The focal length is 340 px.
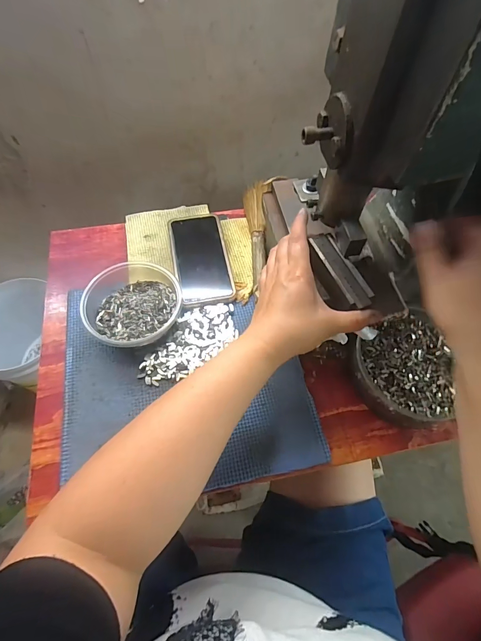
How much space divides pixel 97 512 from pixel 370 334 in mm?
307

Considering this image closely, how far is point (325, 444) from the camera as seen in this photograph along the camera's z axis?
36.9 cm

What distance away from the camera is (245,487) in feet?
3.37

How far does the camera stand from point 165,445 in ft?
0.86

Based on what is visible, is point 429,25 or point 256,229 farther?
point 256,229

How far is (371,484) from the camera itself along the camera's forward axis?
497 mm

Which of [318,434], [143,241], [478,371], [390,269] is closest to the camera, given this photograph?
[478,371]

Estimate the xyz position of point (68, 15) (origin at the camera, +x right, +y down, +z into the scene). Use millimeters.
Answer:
(-228, -404, 452)

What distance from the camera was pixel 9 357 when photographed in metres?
0.97

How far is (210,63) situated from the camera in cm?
50.9

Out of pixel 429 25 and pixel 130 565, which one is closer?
pixel 429 25

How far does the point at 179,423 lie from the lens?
0.27 m

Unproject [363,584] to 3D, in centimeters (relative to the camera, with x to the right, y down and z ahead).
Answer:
(14.7, 31.5, 40.8)

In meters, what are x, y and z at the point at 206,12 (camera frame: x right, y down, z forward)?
(-0.046, -0.414, 0.460)

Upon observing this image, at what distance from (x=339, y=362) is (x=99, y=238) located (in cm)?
39.5

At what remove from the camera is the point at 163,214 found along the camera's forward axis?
0.54m

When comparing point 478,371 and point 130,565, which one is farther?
point 478,371

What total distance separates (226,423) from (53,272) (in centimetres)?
35.8

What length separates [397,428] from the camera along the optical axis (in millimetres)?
384

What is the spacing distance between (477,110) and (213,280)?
1.062 ft

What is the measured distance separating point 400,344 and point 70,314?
411mm

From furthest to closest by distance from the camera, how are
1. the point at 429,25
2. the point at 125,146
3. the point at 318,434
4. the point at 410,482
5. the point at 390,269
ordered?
the point at 410,482 → the point at 125,146 → the point at 390,269 → the point at 318,434 → the point at 429,25

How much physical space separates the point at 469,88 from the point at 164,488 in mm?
324
